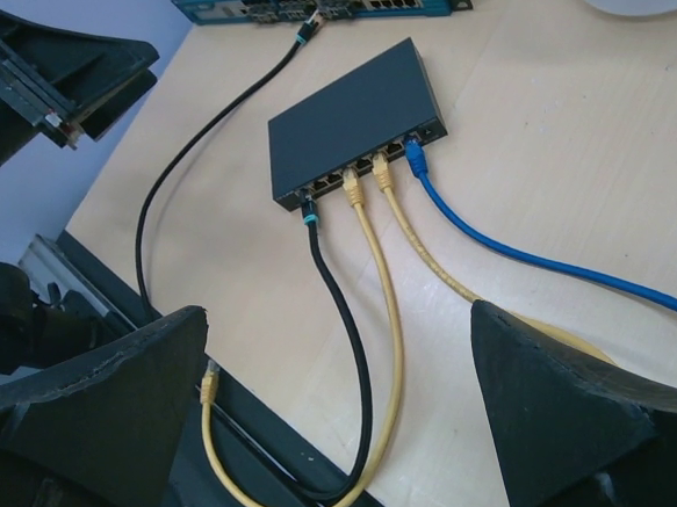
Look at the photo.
The camera sees the spot at (x=228, y=330) at a depth of 408 millimetres.
Between the spot at (x=292, y=51) and the spot at (x=95, y=200), the one that comes first in depth is the spot at (x=292, y=51).
The camera sees the spot at (x=595, y=53) at a depth of 318 millimetres.
From where the picture was taken, the spot at (x=597, y=87) is about 308 millimetres away.
As far as I can tell, the spot at (x=343, y=413) is 317 millimetres from the camera.
The real-world distance between the spot at (x=662, y=111) and the spot at (x=95, y=200) is approximately 658 millimetres.
The direct distance between the spot at (x=597, y=87) and the spot at (x=228, y=330) works out to 345 millimetres.
